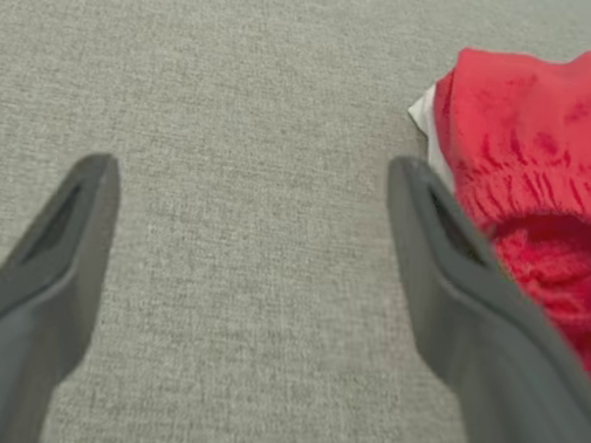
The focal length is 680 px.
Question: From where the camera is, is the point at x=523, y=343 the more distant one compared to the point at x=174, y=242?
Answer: No

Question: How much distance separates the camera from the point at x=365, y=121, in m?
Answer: Approximately 0.258 m

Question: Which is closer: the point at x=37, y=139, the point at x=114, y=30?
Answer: The point at x=37, y=139

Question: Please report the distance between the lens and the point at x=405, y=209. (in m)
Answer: Approximately 0.100 m

